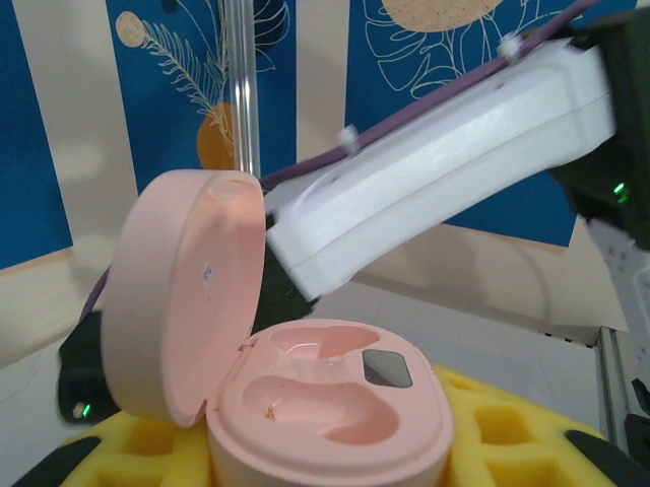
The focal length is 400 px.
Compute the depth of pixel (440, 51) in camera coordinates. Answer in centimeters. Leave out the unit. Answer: 65.1
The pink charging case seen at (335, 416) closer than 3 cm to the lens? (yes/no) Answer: No.
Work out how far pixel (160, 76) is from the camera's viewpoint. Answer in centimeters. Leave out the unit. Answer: 68.6
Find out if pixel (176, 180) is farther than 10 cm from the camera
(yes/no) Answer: No.
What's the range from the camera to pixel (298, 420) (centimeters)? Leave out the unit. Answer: 6.7
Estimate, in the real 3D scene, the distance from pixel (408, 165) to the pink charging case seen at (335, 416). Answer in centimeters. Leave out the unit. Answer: 15.2
